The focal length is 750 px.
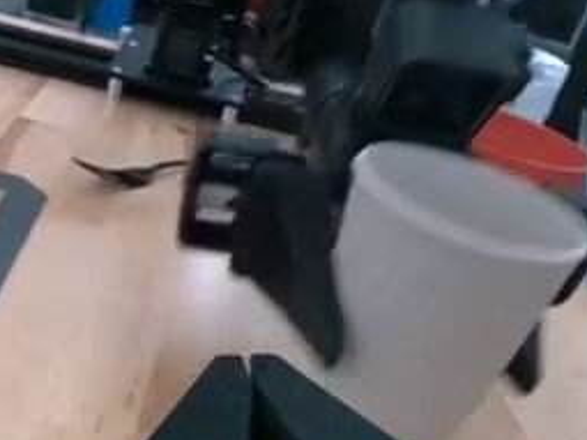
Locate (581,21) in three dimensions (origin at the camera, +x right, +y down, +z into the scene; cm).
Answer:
(24.7, -17.2, 70.6)

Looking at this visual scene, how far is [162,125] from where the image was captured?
2.060 feet

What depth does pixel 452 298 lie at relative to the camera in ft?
0.790

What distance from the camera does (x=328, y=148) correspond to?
32.8cm

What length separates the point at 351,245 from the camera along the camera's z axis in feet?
0.849

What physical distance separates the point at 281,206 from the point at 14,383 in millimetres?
135

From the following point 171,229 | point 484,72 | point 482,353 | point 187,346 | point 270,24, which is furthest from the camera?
point 171,229

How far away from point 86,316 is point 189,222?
0.079 metres

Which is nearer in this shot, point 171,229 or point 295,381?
point 295,381

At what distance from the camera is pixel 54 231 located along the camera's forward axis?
42.1cm

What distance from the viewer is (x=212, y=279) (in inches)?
16.82

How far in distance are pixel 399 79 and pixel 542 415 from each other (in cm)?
20.8

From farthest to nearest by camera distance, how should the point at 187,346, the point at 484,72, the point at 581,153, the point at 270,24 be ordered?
the point at 581,153 → the point at 270,24 → the point at 187,346 → the point at 484,72

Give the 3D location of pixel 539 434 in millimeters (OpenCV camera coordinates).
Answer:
(122, 108, 390)

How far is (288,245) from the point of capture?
0.278 meters

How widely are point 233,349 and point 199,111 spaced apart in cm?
35.4

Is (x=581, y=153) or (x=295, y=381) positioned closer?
(x=295, y=381)

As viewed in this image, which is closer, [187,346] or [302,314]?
[302,314]

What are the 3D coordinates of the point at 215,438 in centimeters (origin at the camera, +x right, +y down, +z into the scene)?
(-0.8, 2.3, 7.6)

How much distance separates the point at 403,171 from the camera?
0.290 meters

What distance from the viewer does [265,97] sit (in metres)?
0.707

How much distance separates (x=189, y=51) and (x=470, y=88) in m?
0.423

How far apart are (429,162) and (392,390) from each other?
9.1 centimetres
